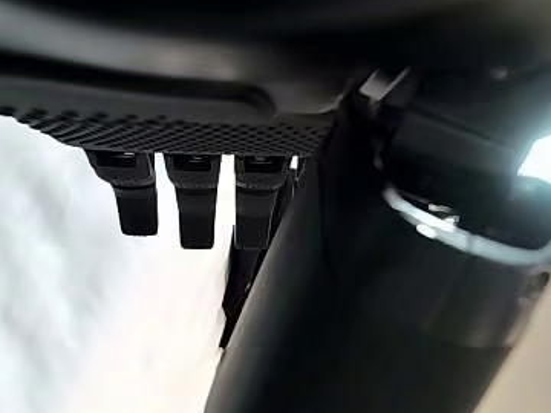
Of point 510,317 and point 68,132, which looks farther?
point 68,132

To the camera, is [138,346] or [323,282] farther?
[138,346]

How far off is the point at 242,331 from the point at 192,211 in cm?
8.1

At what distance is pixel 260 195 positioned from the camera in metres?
0.143

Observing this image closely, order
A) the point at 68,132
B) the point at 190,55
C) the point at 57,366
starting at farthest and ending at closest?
the point at 57,366, the point at 68,132, the point at 190,55

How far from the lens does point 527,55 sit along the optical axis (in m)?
0.057

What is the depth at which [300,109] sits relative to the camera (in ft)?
0.226

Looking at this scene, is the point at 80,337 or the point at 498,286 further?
the point at 80,337

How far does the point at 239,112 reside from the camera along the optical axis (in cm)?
6.8

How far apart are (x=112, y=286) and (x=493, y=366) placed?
1.015ft

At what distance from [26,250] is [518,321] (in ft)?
1.106

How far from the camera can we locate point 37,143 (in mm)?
356

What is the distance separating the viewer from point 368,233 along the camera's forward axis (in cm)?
6.1

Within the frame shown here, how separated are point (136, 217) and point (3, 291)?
0.706 feet

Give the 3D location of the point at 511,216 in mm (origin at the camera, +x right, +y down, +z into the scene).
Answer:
(32, 2, 65)

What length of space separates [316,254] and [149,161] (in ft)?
0.273

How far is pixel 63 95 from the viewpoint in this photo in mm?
64

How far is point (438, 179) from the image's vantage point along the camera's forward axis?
0.213 feet

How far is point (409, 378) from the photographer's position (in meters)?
0.066

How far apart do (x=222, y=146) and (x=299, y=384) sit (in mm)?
50

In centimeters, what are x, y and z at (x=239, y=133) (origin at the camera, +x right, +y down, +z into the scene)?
(-0.7, -1.4, 8.8)

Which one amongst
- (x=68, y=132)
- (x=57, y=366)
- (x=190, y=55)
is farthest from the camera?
(x=57, y=366)

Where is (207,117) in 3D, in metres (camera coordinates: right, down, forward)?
(-0.010, -0.014, 0.071)
